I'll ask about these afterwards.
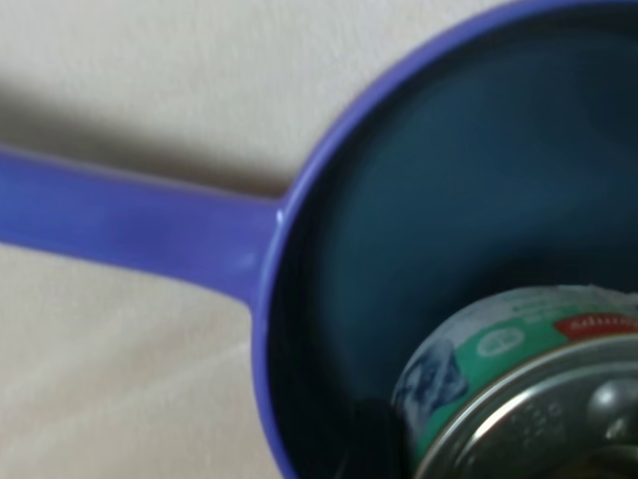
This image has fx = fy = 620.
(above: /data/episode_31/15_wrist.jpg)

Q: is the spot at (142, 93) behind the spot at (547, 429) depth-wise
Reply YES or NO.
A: YES
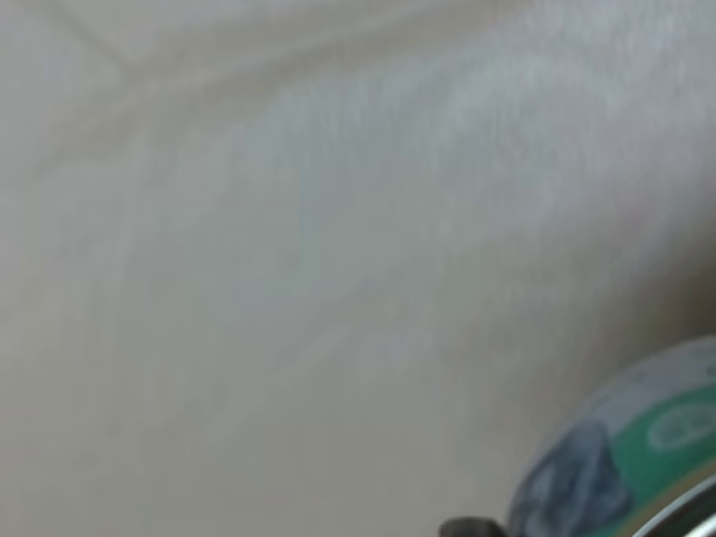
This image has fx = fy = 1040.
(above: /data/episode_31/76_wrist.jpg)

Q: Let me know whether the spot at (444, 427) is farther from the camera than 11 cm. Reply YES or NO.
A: YES
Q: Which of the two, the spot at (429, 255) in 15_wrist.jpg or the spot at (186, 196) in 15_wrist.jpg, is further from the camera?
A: spot at (429, 255) in 15_wrist.jpg
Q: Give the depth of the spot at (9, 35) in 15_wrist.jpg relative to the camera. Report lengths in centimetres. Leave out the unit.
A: 15.2
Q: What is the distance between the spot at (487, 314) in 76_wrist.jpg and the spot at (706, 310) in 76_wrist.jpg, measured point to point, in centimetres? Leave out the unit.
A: 5.3
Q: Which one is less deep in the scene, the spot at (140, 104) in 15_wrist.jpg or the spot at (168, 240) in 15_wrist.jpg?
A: spot at (168, 240) in 15_wrist.jpg
